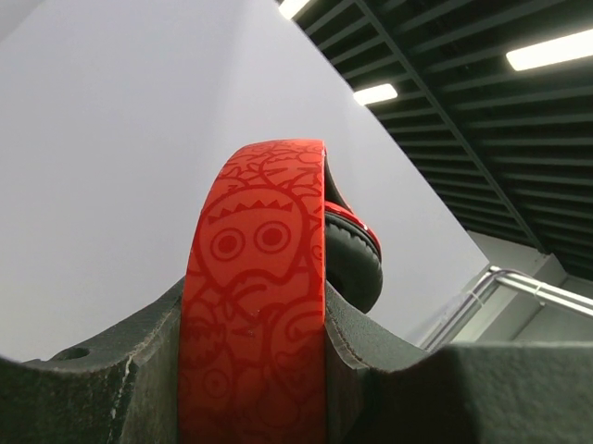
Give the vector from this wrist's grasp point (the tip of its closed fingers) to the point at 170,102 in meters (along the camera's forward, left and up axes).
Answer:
(0.558, 0.209, 0.235)

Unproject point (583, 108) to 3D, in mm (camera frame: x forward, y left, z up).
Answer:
(1949, -1345, 533)

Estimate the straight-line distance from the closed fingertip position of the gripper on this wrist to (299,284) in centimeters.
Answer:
5.1

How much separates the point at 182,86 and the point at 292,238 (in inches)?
26.77

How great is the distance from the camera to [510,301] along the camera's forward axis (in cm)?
293.6

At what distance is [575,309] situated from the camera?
2.544 feet

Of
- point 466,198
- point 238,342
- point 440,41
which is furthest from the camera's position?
point 466,198

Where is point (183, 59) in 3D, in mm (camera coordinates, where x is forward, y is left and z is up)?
(698, 199, 287)

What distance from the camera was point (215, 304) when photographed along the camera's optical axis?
0.10 m

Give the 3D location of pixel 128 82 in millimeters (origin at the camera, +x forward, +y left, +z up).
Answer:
(682, 293, 242)

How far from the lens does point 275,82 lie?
747 millimetres

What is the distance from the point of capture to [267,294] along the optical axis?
9.9 centimetres

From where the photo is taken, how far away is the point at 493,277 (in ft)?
3.13

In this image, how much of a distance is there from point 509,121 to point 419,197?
1827 mm

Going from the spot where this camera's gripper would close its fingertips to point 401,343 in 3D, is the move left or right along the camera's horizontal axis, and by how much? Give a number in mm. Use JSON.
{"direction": "right", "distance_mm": 37}

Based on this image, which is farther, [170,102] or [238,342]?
[170,102]

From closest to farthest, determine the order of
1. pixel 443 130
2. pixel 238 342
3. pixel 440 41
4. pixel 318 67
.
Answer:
pixel 238 342, pixel 318 67, pixel 440 41, pixel 443 130

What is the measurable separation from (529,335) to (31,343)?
3167 millimetres

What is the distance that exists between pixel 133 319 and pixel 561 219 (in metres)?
3.15

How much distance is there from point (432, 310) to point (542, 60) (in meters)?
1.47

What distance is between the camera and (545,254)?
305.8 cm

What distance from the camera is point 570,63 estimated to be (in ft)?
5.81

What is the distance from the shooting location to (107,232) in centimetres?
72.1

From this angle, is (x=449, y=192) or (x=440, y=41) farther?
(x=449, y=192)

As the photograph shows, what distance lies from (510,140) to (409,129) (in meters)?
0.80

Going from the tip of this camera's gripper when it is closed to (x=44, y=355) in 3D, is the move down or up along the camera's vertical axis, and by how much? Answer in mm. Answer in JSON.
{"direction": "down", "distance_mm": 235}

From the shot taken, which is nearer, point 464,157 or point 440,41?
point 440,41
